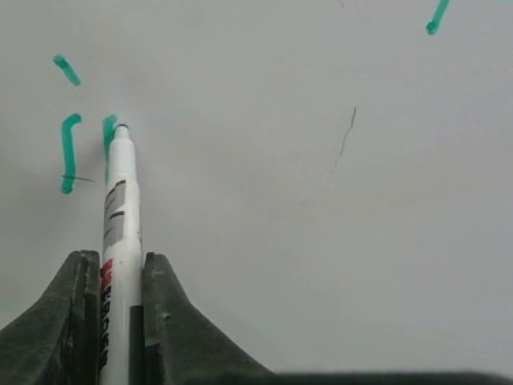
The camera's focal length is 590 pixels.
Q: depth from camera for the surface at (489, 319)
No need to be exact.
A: Somewhere near 28 cm.
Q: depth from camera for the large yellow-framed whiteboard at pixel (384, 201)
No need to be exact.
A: Somewhere near 23 cm.
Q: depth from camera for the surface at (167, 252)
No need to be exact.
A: Somewhere near 22 cm.
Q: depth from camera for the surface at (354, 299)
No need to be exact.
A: Somewhere near 26 cm.
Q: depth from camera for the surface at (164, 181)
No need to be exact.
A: Somewhere near 20 cm.
